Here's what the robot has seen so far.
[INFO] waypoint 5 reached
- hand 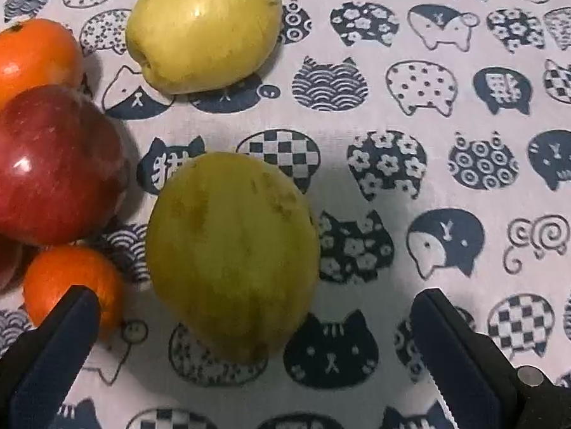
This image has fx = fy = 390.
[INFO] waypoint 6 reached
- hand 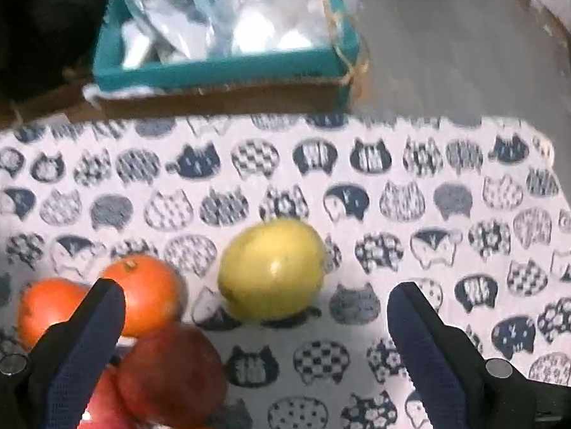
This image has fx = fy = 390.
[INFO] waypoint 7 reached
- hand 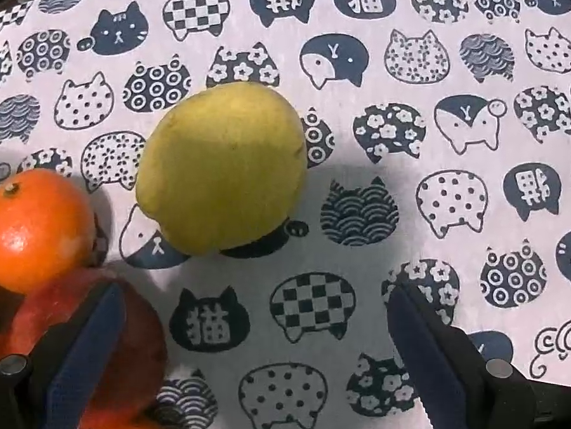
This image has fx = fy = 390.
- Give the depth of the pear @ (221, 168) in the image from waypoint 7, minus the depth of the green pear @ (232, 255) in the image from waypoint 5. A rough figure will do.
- 3 cm.
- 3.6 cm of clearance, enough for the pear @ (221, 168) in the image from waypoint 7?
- No.
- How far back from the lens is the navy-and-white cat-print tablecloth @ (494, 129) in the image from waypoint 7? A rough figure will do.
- About 20 cm.
